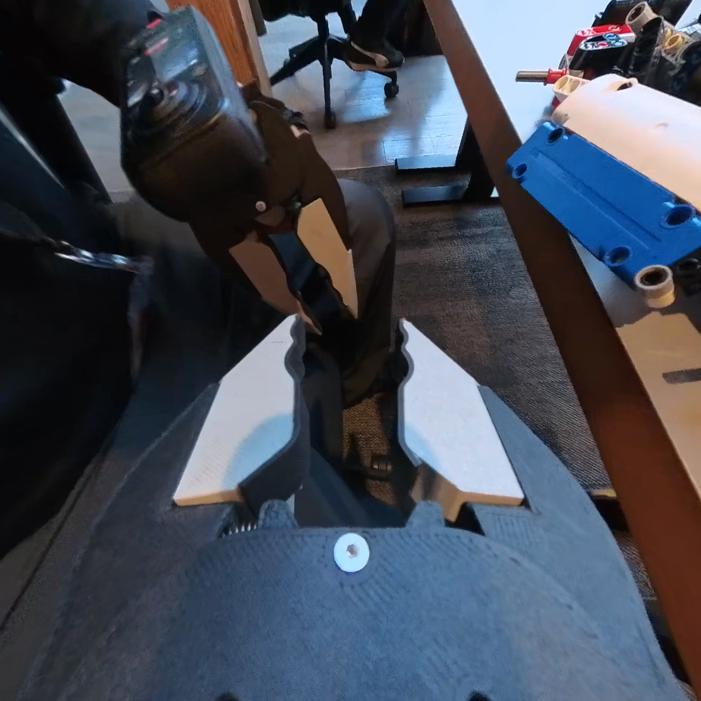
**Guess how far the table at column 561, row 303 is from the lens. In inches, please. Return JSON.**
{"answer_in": 5.3}

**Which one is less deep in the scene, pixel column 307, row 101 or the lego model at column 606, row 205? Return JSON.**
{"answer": "lego model at column 606, row 205"}

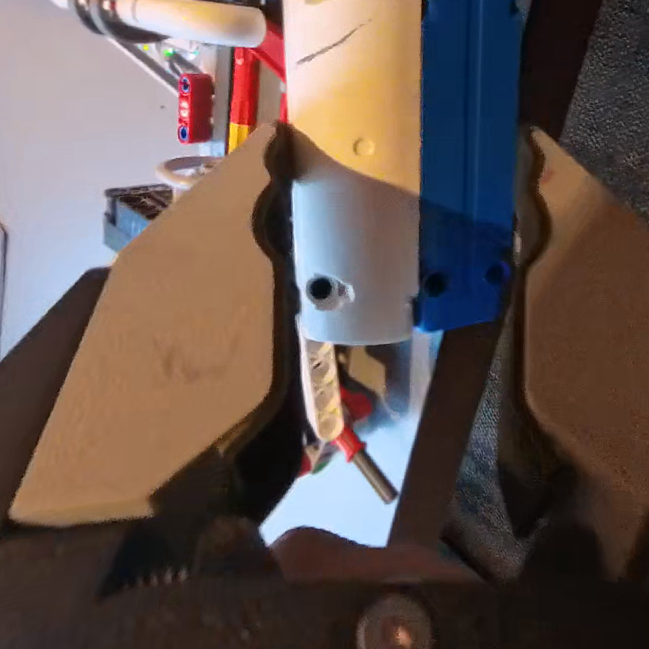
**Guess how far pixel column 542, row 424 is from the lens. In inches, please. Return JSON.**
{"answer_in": 2.8}

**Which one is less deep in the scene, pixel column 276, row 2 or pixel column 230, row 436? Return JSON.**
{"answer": "pixel column 230, row 436"}

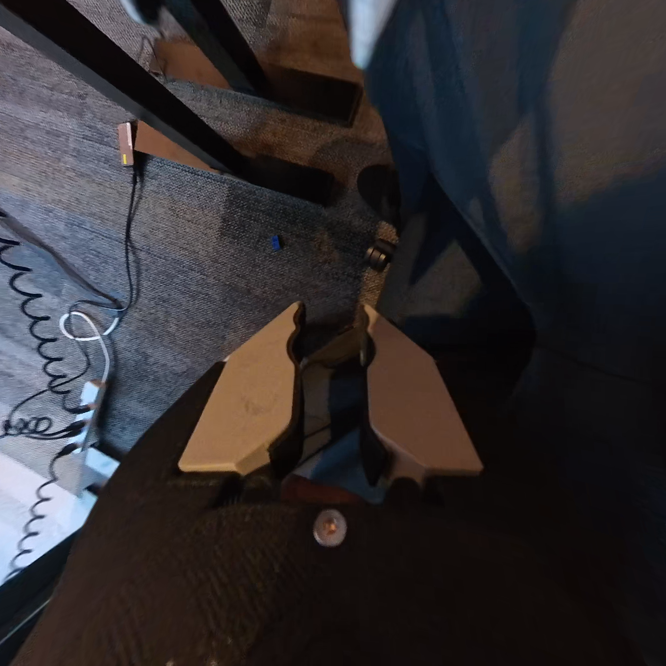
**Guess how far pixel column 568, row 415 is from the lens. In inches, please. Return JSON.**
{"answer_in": 4.7}

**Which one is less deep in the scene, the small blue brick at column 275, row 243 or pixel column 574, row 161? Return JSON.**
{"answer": "pixel column 574, row 161"}

